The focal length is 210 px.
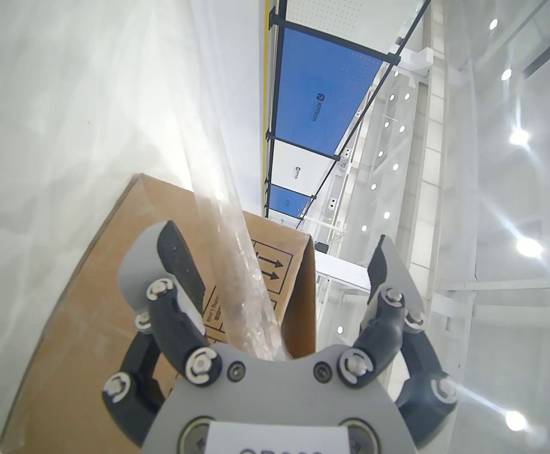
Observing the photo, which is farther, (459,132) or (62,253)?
(459,132)

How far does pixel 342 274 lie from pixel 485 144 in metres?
4.628

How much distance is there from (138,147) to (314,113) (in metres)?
2.779

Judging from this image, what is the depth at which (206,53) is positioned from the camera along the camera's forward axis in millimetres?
1158

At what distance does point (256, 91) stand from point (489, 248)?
200.31 inches

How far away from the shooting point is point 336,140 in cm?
283.0

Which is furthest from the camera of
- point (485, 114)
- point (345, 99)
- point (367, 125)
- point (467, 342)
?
point (367, 125)

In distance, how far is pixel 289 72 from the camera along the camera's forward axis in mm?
2148

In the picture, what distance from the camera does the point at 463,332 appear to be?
379.2cm

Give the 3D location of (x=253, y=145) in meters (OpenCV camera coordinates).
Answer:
(-0.358, -1.097, 2.762)

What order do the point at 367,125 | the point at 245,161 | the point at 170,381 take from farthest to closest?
1. the point at 367,125
2. the point at 245,161
3. the point at 170,381

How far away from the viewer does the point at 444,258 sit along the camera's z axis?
4.786 m

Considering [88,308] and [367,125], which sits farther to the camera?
[367,125]

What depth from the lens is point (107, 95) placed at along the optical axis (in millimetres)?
125

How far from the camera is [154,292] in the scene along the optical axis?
77 millimetres

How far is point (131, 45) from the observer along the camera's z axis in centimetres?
12.5

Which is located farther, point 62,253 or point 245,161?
point 245,161

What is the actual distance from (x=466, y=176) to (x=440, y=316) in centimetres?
334.3

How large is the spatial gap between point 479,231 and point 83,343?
232.63 inches

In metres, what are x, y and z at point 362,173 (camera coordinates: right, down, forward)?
(2.803, -1.805, 6.956)

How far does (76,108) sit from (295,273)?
177 millimetres

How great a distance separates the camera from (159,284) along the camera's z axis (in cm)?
7.9

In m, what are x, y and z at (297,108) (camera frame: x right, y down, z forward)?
(0.209, -1.491, 2.545)
